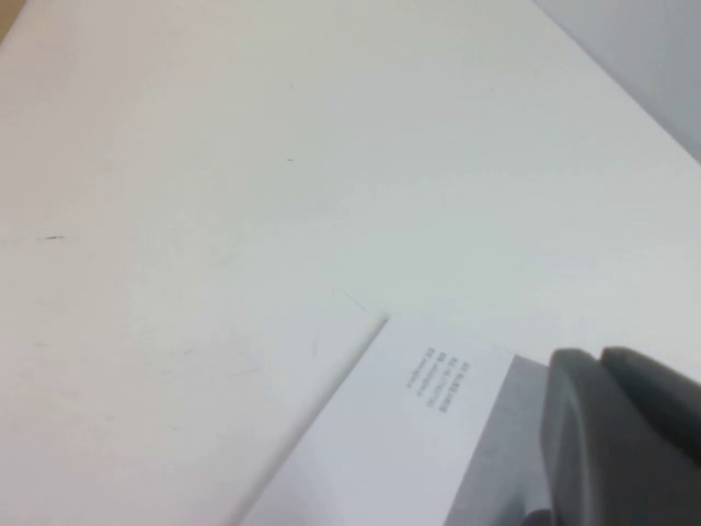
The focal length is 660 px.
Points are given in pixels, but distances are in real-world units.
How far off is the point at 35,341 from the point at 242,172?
0.17 m

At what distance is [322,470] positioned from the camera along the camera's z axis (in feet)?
0.82

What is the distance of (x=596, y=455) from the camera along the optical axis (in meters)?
0.07

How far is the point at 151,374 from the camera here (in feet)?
0.93

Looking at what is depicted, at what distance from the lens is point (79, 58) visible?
1.701 feet

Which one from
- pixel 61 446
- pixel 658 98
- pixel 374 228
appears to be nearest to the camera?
pixel 61 446

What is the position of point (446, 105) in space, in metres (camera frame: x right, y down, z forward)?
(0.078, -0.123, 0.496)

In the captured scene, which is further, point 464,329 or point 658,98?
point 658,98

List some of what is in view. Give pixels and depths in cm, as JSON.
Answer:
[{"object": "white printed sheet", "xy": [405, 429], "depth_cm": 26.6}]

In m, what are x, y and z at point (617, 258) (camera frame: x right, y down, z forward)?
(0.150, -0.007, 0.364)

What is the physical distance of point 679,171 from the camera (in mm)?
441

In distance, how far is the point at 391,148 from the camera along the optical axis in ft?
1.46

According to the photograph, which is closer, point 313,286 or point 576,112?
point 313,286

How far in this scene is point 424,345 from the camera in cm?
30.2

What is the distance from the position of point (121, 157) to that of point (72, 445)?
0.701 feet

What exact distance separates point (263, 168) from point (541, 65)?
0.29 m

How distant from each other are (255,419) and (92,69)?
1.164 feet

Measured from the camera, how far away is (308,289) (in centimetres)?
33.0
